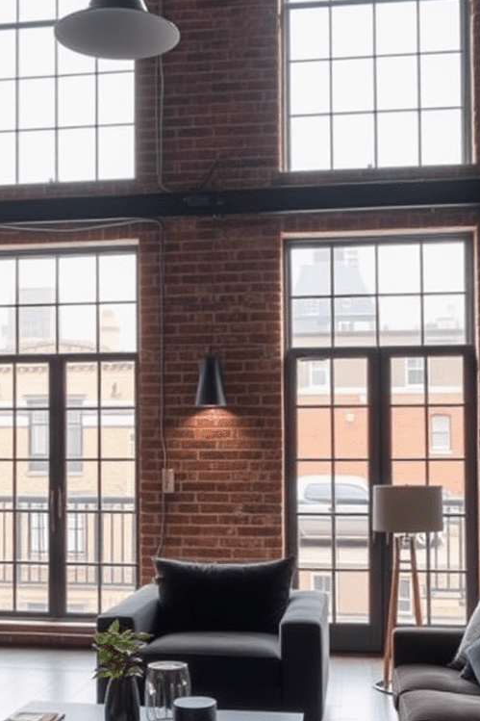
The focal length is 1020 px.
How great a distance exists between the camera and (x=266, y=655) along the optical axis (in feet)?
16.7

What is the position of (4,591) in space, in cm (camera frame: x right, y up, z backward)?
(-179, -175, -754)

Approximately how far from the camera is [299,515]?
7.26 m

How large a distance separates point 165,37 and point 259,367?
3.25 meters

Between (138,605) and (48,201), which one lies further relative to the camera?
(48,201)

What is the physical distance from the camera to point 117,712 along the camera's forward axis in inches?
145

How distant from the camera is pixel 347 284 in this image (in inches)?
291

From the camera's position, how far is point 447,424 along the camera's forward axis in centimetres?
719

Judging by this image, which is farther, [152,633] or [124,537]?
[124,537]

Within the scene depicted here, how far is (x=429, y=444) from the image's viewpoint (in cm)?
720

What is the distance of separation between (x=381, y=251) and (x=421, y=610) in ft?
8.31

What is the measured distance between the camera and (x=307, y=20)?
7571 millimetres

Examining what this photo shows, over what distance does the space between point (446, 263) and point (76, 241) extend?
2681 mm

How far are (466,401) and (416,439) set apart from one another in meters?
0.43

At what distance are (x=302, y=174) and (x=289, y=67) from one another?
0.88 m

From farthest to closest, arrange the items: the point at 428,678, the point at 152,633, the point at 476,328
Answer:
1. the point at 476,328
2. the point at 152,633
3. the point at 428,678

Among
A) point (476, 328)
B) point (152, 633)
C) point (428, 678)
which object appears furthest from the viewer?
point (476, 328)

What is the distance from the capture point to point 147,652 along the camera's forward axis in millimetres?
5191

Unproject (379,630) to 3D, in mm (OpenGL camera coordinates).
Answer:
(975, -1895, -7100)

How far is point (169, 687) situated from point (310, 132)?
467cm

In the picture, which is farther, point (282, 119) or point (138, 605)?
point (282, 119)

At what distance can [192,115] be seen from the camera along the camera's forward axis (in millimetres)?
7400

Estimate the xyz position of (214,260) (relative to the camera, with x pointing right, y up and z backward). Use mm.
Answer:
(-189, 711, -7295)
